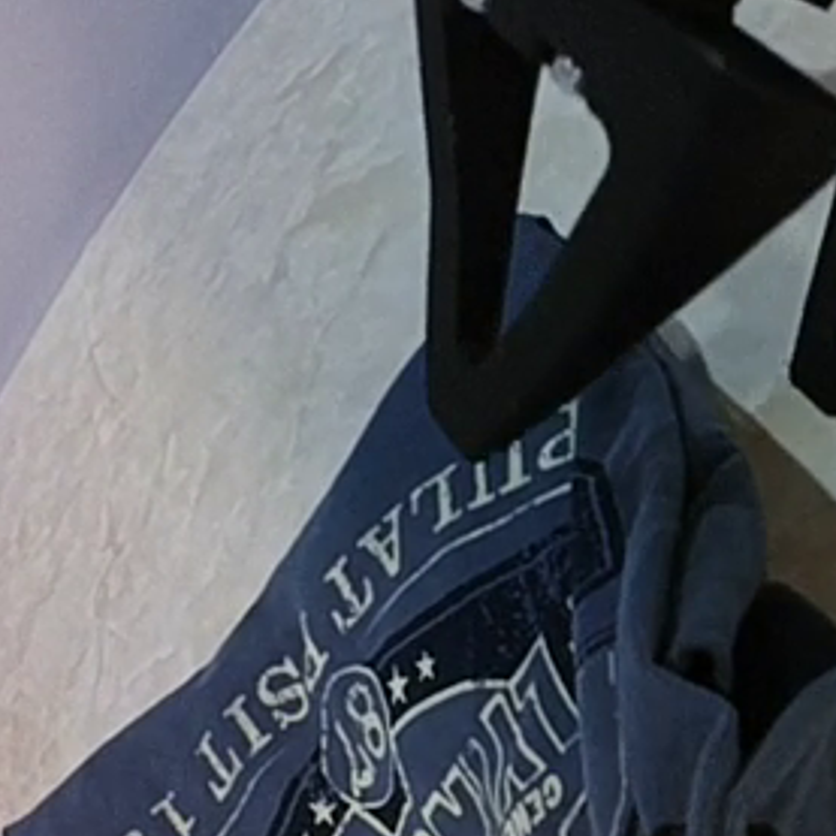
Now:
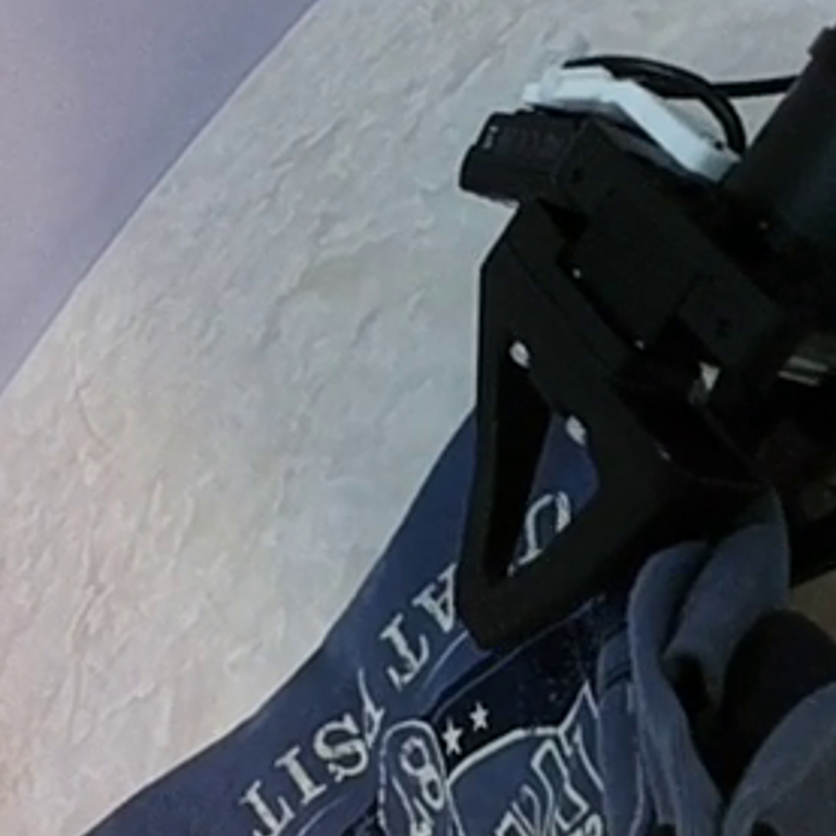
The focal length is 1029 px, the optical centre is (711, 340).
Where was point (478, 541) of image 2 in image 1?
moved
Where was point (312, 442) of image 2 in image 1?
[325, 377]
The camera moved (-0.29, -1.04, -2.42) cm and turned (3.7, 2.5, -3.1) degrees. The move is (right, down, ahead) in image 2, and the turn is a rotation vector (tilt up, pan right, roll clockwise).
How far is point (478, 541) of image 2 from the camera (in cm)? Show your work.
Same point in image 1: it moved, so can't triangulate
Estimated depth ≈ 19.9 cm
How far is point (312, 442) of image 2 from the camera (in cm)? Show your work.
Same point in image 1: (325, 377)
Lens distortion: too large to triangulate
Estimated depth ≈ 34.8 cm
